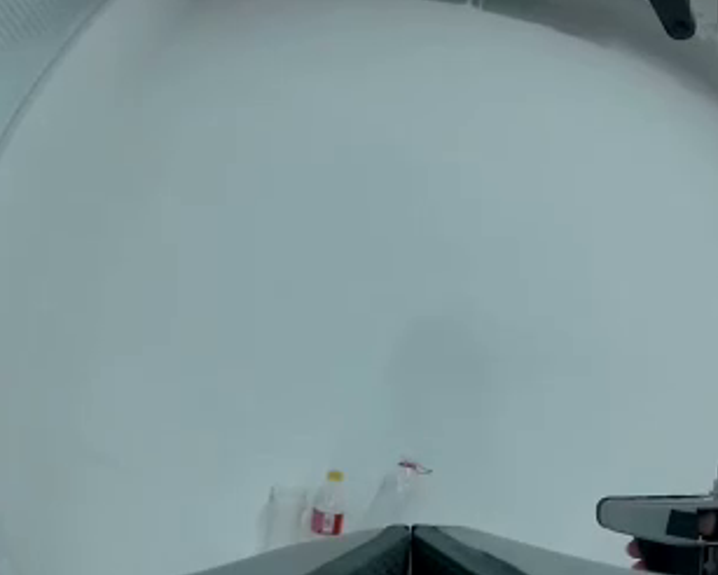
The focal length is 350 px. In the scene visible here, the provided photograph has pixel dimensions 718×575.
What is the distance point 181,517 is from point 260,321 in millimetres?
471

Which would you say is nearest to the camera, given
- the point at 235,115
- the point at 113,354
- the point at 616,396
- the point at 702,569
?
the point at 702,569

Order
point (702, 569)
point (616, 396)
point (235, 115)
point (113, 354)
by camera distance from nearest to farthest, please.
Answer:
point (702, 569) < point (616, 396) < point (113, 354) < point (235, 115)

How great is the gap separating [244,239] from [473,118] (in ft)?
2.405

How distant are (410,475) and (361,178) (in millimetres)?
718

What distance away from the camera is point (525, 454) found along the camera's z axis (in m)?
0.645

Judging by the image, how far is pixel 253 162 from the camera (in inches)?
37.33

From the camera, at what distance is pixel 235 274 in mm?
827

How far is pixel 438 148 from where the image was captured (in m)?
0.950

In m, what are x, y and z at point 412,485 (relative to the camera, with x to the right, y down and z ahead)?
(0.099, 0.383, 0.609)

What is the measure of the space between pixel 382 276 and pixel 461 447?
0.419m

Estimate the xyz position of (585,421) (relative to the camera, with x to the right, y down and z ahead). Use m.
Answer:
(0.515, 0.294, 0.659)

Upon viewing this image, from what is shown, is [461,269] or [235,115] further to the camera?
[235,115]

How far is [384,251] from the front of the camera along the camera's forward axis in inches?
32.90

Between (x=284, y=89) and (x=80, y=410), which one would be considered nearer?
(x=80, y=410)

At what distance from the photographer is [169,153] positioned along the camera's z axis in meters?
0.980

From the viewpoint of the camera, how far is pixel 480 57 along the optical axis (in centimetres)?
110.6

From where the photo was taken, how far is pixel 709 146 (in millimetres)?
990

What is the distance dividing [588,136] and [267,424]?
1.234 meters

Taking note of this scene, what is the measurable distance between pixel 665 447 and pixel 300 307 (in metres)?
0.966

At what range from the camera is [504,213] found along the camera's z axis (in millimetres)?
868

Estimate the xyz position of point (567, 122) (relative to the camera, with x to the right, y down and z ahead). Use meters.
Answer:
(0.642, -0.555, 0.994)
